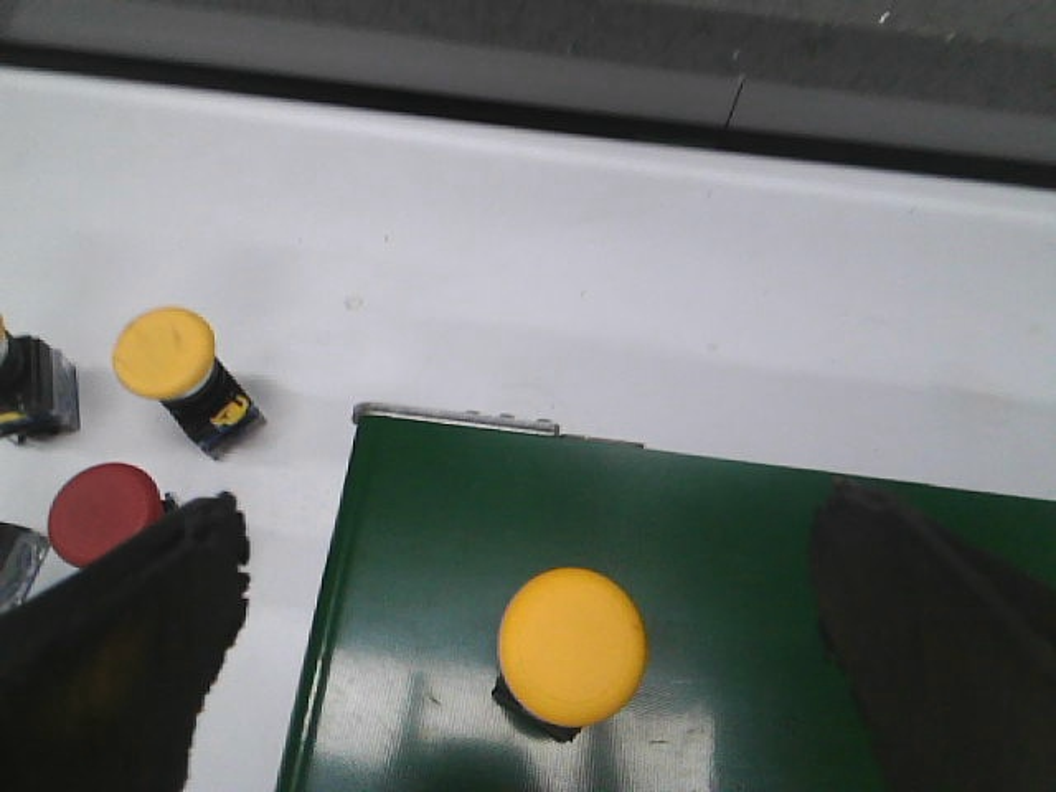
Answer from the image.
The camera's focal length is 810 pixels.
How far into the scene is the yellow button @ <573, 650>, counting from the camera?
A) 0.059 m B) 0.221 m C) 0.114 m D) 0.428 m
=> B
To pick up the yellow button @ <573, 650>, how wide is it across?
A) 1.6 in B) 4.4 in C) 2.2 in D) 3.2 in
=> A
